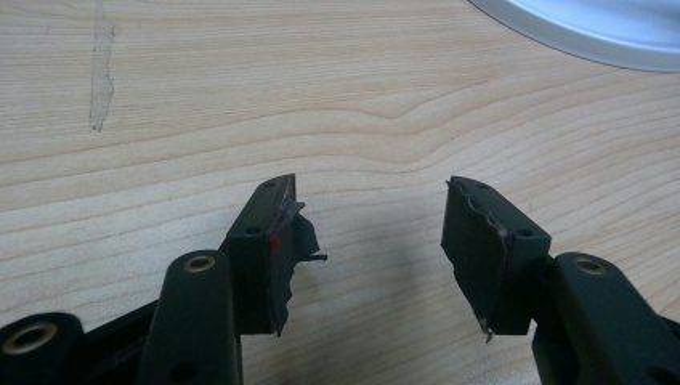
bare light wooden table pixel = (199, 97)
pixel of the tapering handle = Tapering handle not visible.
